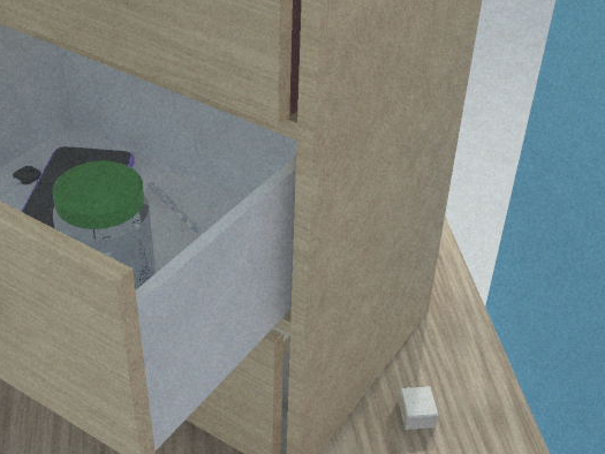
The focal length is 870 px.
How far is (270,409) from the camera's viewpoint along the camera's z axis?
0.665 metres

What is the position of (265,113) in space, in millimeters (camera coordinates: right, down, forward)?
(-21, -65, 501)

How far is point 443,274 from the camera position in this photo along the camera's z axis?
0.921m

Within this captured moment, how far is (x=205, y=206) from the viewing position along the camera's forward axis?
2.319 feet

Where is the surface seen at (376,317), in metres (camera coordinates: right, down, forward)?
(0.062, 0.076, 0.737)

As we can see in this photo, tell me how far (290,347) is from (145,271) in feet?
0.400

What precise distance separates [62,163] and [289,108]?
0.971 ft

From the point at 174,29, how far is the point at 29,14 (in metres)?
0.128

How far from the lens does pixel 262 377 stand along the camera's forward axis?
0.648 metres

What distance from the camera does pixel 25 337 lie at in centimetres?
51.0

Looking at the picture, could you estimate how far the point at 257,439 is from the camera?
2.294 feet

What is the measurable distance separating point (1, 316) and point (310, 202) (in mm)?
195

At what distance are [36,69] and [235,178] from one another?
0.193m

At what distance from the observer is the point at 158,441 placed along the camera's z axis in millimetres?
526

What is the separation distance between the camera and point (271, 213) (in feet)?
1.773

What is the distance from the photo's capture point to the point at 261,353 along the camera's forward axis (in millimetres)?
632

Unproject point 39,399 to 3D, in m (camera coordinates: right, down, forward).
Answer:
(-0.164, 0.108, 0.547)
